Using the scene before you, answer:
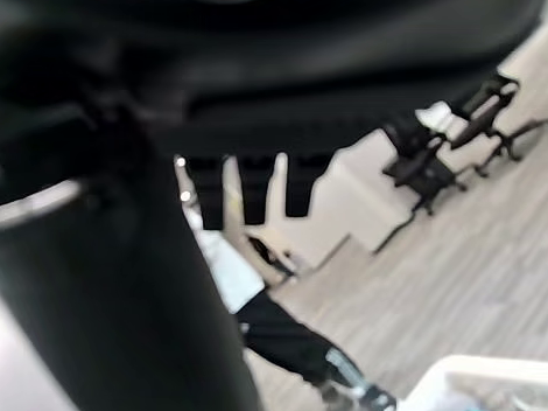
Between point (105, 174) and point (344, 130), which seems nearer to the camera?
point (105, 174)

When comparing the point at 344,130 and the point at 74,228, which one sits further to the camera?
the point at 344,130

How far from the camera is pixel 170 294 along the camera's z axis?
0.319ft

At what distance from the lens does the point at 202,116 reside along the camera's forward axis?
7.9cm

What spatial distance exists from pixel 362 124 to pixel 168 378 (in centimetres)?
9.4

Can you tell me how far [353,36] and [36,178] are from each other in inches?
2.39

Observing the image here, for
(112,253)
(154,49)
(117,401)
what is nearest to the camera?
(154,49)

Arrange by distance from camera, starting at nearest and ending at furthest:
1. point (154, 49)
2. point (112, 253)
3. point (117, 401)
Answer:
point (154, 49) < point (112, 253) < point (117, 401)

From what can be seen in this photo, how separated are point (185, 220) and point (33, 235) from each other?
3.5 centimetres

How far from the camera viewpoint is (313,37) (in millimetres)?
61

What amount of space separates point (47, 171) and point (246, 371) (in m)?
0.101

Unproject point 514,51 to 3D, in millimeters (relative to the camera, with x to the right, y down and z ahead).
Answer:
(45, -28, 70)

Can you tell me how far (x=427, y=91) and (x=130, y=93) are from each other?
0.209 feet

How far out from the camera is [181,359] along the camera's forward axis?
10.4 cm

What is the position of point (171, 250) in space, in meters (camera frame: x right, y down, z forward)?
(-0.028, 0.012, 0.095)

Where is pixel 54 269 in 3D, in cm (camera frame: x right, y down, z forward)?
(-5.1, 1.5, 7.9)

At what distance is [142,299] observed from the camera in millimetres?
87

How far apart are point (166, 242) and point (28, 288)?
34 millimetres

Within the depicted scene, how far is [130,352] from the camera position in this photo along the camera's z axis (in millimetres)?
99

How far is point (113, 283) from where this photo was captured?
0.273 feet

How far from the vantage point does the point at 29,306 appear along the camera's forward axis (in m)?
0.083

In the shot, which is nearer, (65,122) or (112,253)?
(65,122)

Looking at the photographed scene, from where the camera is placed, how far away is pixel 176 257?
9.7cm
